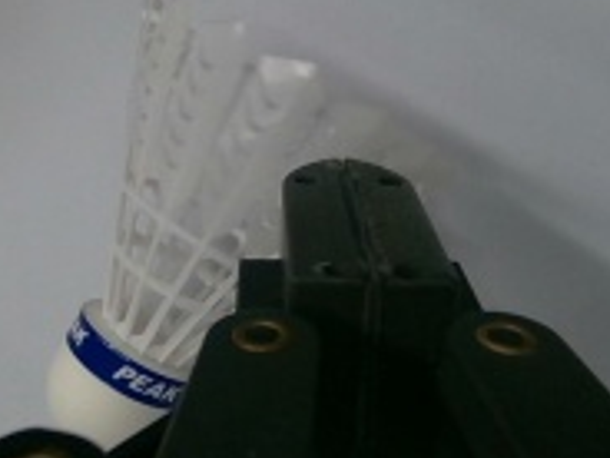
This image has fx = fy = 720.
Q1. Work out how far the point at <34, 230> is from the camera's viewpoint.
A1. Its depth is about 17.3 cm.

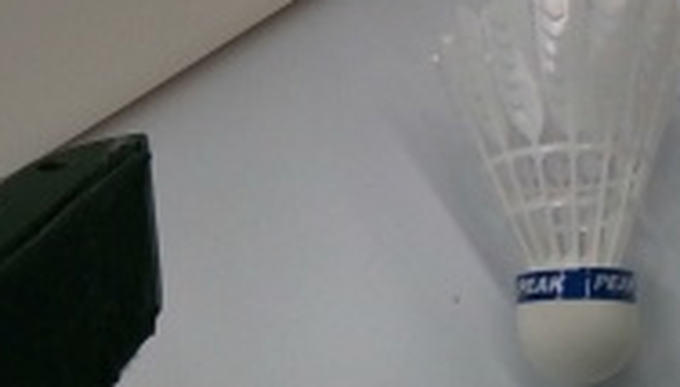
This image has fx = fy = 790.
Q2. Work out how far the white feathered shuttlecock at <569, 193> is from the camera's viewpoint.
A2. Its depth is about 16.5 cm.

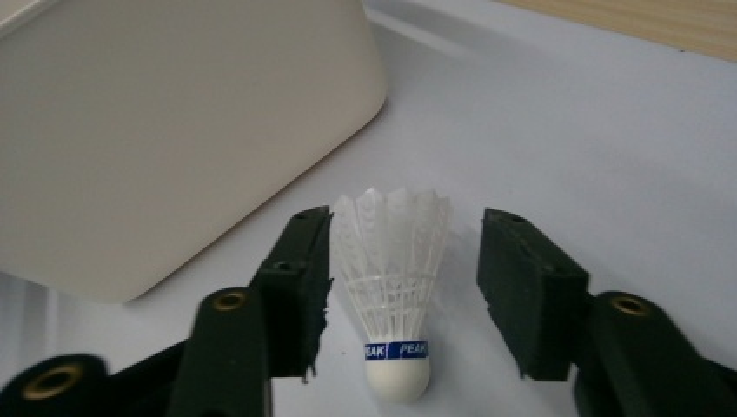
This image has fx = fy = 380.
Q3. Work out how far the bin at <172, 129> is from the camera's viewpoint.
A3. Its depth is about 18.2 cm.

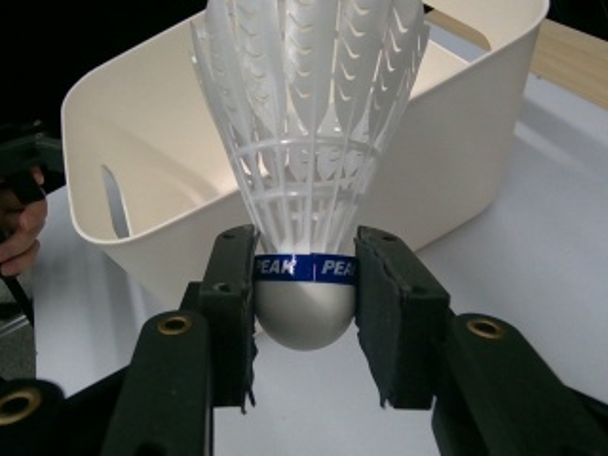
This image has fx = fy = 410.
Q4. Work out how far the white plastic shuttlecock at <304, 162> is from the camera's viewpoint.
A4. Its depth is about 7.8 cm.

